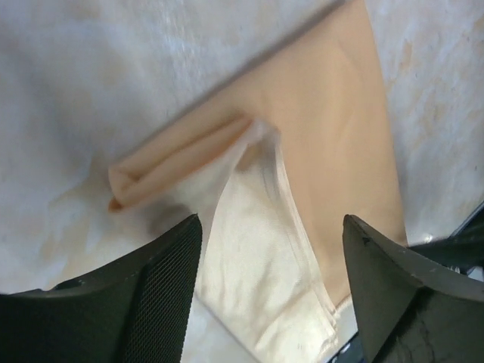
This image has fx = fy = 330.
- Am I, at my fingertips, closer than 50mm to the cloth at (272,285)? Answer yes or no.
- No.
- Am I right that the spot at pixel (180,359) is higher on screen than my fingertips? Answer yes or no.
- No.
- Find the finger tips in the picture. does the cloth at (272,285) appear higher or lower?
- Lower.
